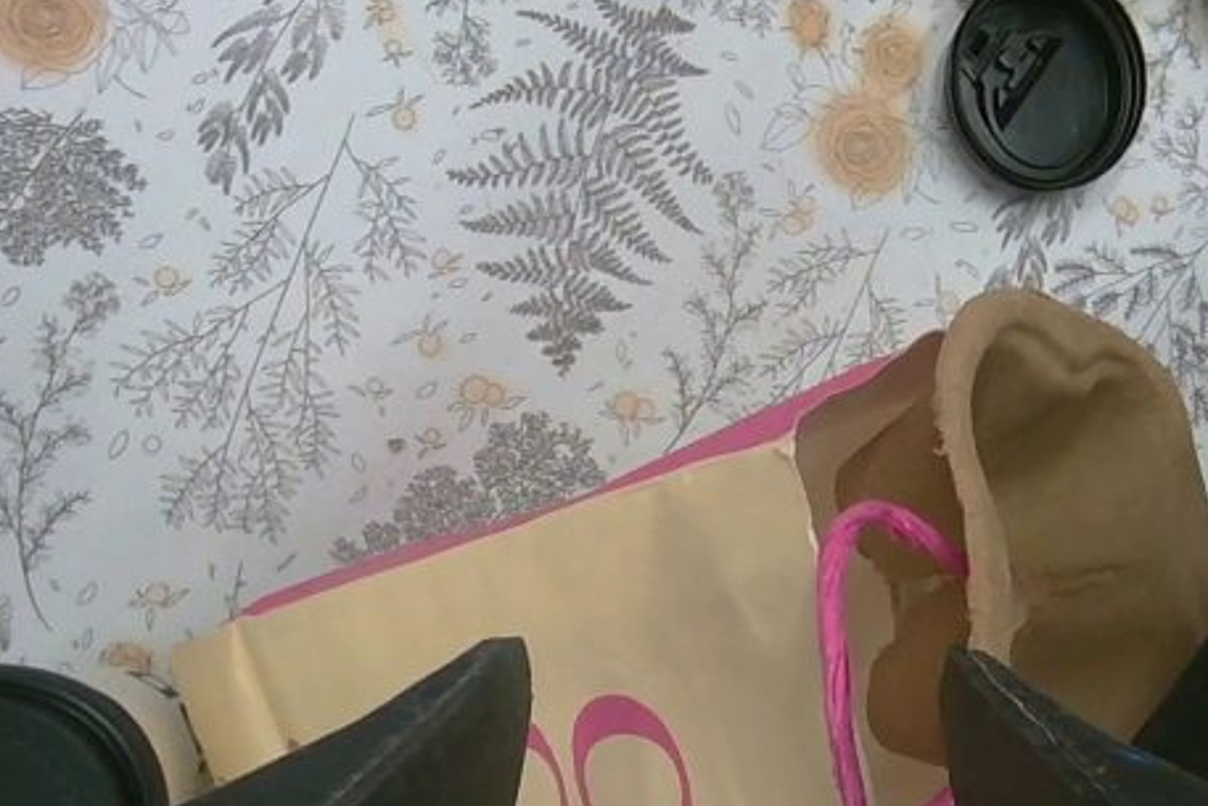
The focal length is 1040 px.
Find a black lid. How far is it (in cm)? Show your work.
Pixel: (1048, 59)
Opposite edges: (973, 4), (1122, 154)
Span in pixels = √((1122 − 973)² + (154 − 4)²) = 211 px
Actual span ≈ 9.2 cm
Distance = focal length × actual span / span in pixels = 1040 × 9.2 / 211 = 45.3 cm
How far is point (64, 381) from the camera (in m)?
0.374
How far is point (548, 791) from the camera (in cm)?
18.9
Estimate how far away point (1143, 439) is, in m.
0.219
